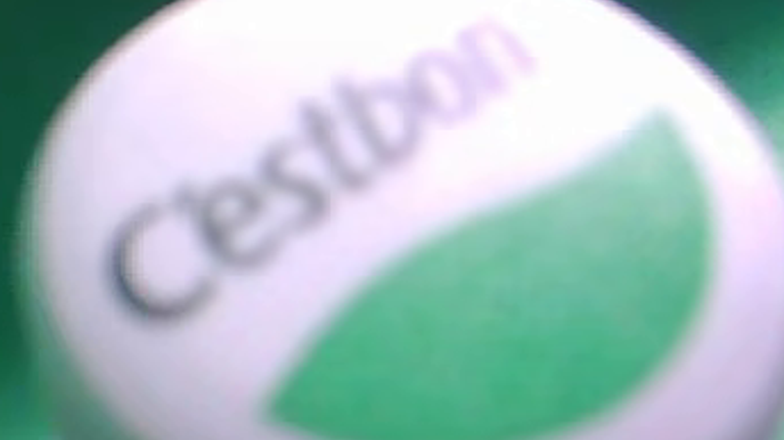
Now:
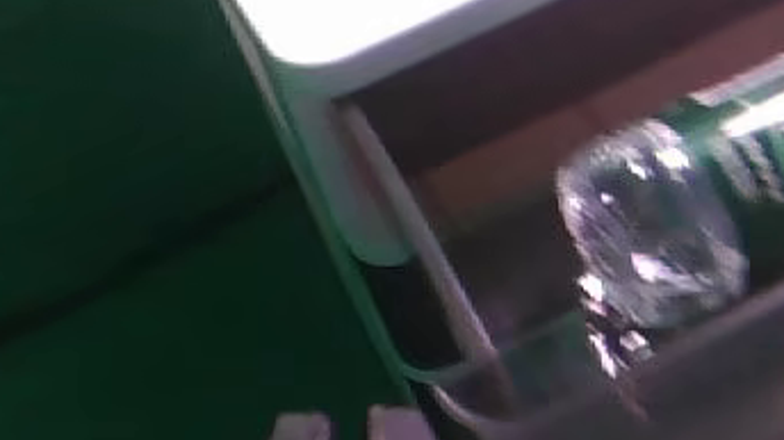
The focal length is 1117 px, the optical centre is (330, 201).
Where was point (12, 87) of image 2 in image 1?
out of view
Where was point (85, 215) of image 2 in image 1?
out of view
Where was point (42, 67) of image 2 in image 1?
out of view
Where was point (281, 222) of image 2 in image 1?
out of view
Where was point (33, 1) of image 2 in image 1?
out of view
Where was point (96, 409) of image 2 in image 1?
out of view
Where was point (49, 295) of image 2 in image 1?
out of view
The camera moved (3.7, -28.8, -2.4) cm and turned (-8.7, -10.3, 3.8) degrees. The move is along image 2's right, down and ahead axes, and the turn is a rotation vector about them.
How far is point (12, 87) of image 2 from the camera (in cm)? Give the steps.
Match in image 1: out of view, so can't triangulate
Depth by eye ≈ 58.6 cm
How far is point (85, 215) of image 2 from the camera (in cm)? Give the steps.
Match in image 1: out of view, so can't triangulate
Depth by eye ≈ 66.1 cm
